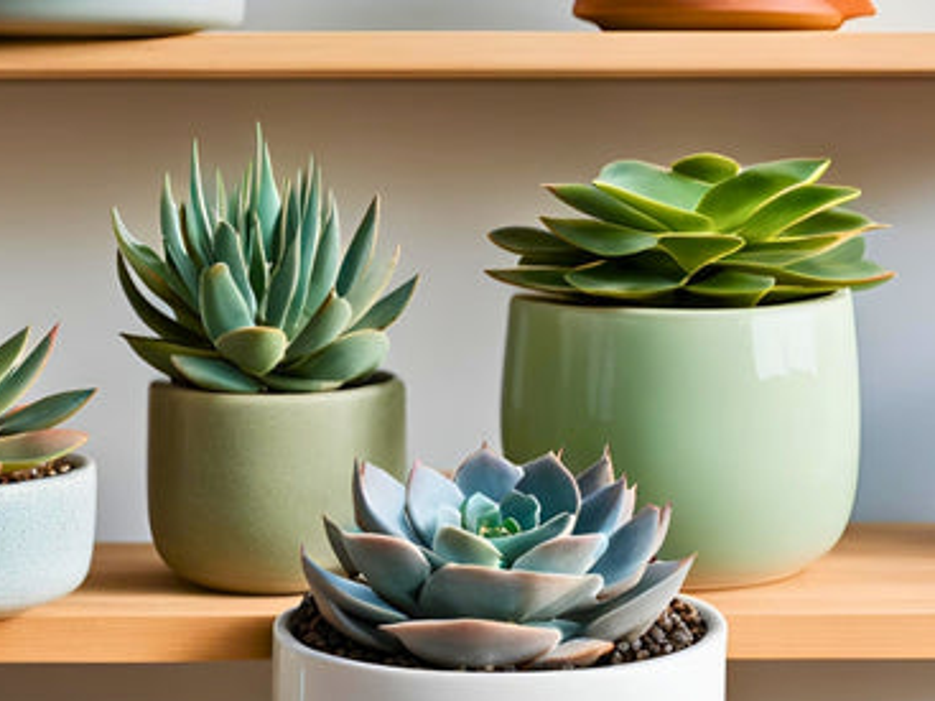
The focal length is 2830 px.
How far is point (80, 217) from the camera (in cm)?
112.8
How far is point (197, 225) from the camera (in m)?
1.001
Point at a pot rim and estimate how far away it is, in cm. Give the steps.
Pixel: (518, 676)
Edges: (284, 646), (727, 635)
Size in the image = sqrt((727 - 284)^2 + (646 - 635)^2) = 443 px
True size ≈ 14.5 cm
Distance = focal length * true size / size in the image = 2830 * 14.5 / 443 = 92.6 cm
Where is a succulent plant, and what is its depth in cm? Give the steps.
Pixel: (699, 235)
Edges: (495, 240), (877, 225)
Size in the image = sqrt((877 - 495)^2 + (240 - 225)^2) = 382 px
True size ≈ 13.6 cm
Distance = focal length * true size / size in the image = 2830 * 13.6 / 382 = 100.8 cm
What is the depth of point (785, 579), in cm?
103.7
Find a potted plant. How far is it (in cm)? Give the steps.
Pixel: (258, 373)
Edges: (253, 592), (258, 133)
Size in the image = sqrt((258 - 253)^2 + (592 - 133)^2) = 459 px
True size ≈ 16.2 cm
Distance = focal length * true size / size in the image = 2830 * 16.2 / 459 = 99.9 cm
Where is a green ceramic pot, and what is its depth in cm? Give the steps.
Pixel: (701, 419)
Edges: (508, 345), (854, 477)
Size in the image = sqrt((854 - 508)^2 + (477 - 345)^2) = 370 px
True size ≈ 13.1 cm
Distance = focal length * true size / size in the image = 2830 * 13.1 / 370 = 100.2 cm
